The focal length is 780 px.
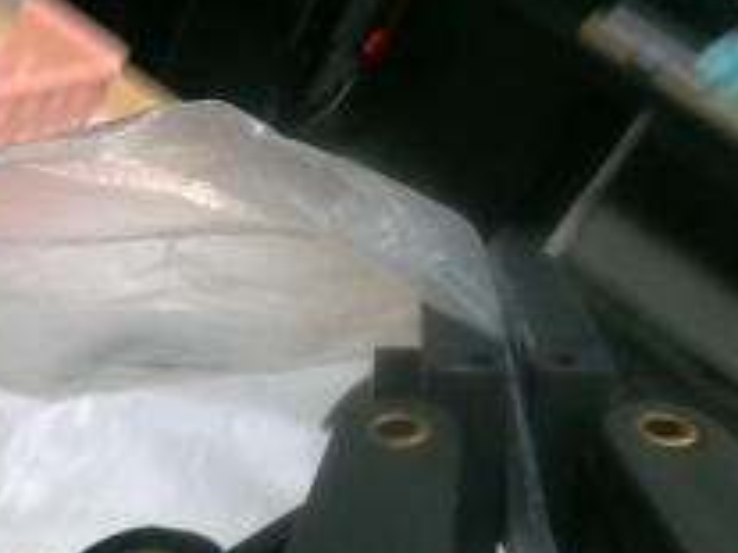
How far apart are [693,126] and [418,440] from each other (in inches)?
40.75

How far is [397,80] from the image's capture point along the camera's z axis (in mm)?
2025

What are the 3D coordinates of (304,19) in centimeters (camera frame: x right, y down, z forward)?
(-12.8, -52.4, 159.9)

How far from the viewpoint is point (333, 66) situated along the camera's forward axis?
1.902 metres

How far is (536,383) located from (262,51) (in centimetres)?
163.6

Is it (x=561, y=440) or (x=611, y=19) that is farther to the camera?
(x=611, y=19)

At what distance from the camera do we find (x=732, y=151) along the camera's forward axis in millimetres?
980

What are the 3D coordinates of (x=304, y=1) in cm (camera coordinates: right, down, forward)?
(-12.4, -54.3, 154.8)

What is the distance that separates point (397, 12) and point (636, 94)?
1.094 meters

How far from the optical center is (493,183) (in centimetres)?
180.8

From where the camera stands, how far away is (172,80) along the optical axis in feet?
5.668

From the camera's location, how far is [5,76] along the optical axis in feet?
1.303

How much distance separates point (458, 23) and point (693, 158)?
0.694m

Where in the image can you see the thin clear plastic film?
(112, 262)

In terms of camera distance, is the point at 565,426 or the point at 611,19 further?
the point at 611,19

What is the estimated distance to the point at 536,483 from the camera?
8.2cm

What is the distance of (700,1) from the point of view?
151.6 centimetres
